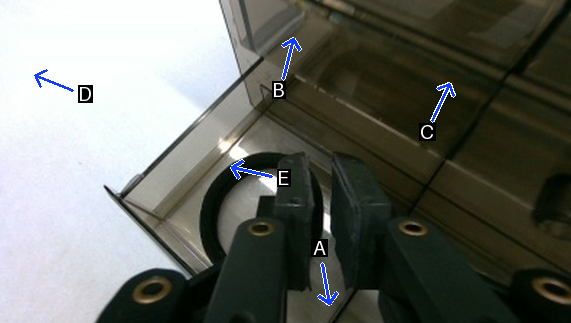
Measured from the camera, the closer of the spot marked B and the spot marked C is the spot marked C.
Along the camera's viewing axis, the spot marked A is 11 centimetres out.
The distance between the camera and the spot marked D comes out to 17 centimetres.
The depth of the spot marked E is 11 centimetres.
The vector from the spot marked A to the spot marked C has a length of 8 centimetres.
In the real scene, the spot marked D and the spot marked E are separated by 14 centimetres, point to point.
